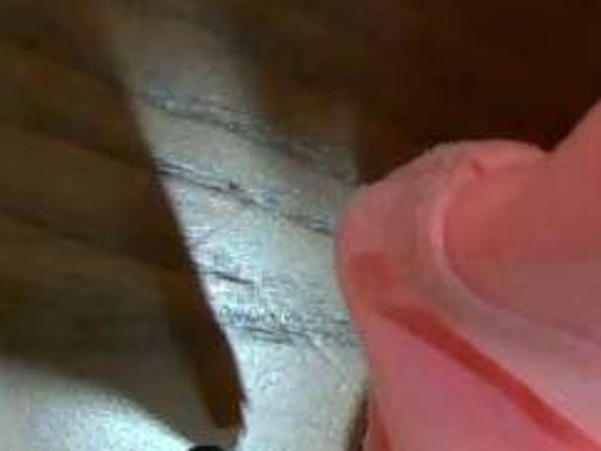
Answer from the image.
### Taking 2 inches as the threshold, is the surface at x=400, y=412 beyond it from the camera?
Yes.

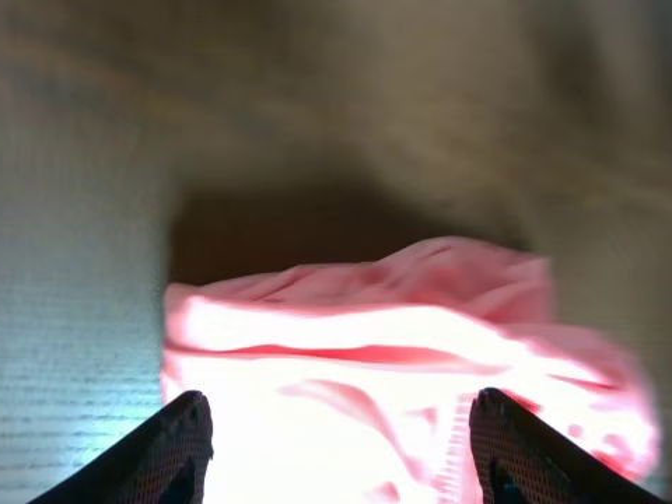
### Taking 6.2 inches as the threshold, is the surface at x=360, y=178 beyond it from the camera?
Yes.

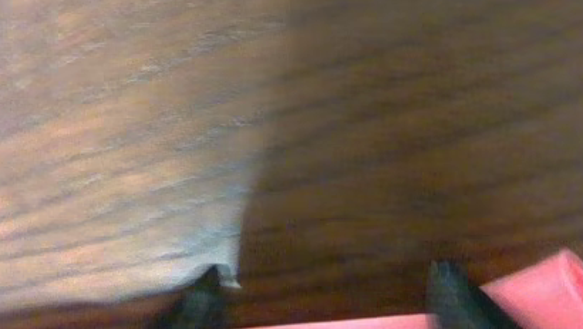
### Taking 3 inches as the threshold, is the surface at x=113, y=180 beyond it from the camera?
Yes.

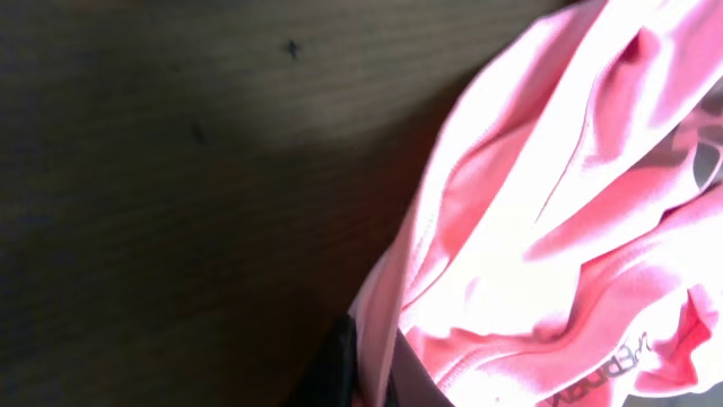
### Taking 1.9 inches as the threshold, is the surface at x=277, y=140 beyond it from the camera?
Yes.

